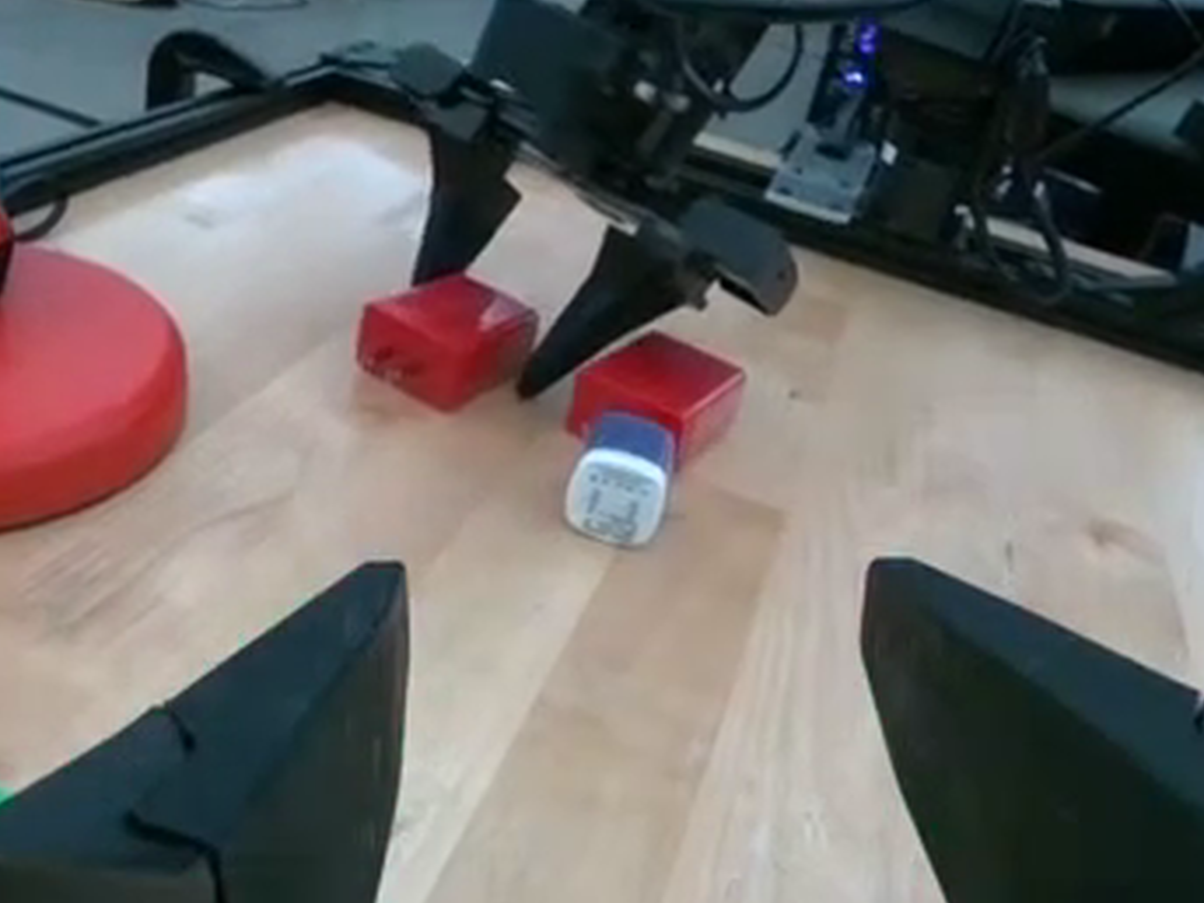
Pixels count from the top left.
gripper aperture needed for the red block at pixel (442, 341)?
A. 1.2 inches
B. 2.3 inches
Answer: B
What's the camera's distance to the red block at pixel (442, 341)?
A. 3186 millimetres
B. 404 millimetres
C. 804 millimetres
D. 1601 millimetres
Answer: B
